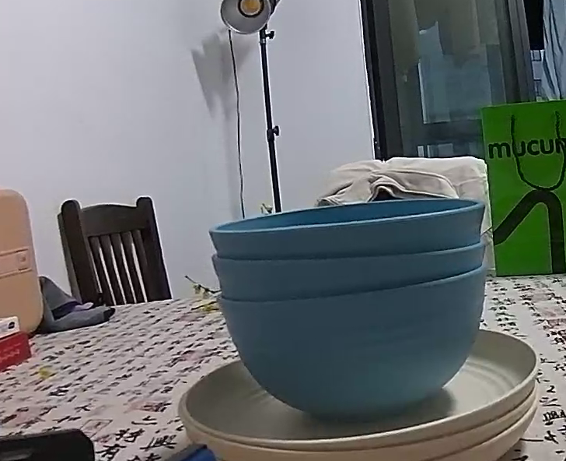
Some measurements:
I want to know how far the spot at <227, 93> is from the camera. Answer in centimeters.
252.6 cm
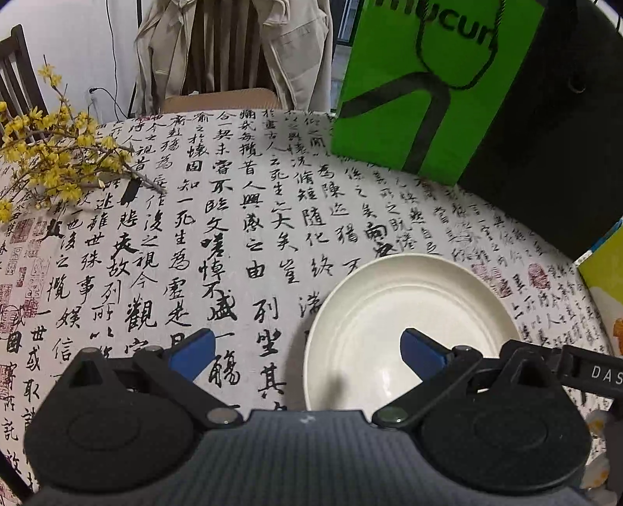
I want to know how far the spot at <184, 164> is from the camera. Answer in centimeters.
30.1 cm
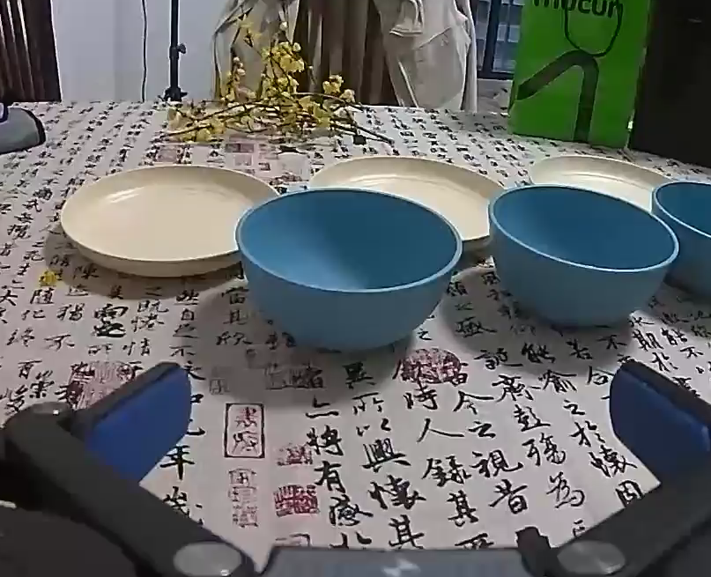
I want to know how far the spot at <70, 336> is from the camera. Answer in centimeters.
44.8 cm
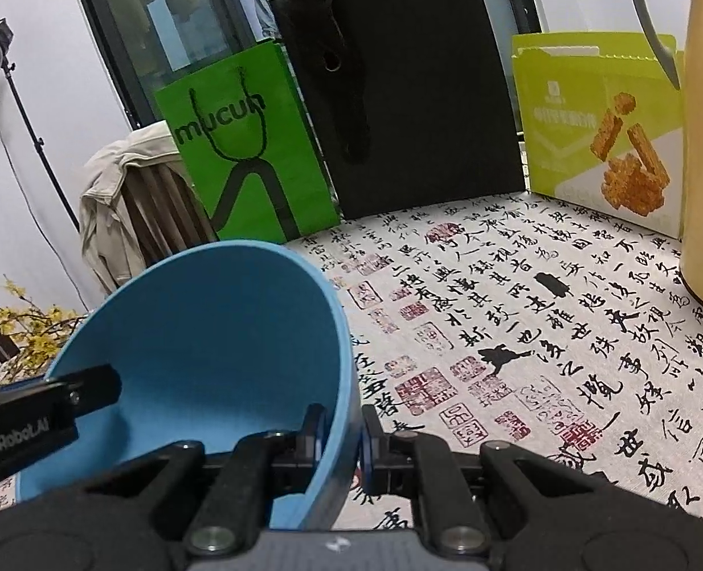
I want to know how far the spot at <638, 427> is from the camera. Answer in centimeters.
20.6 cm
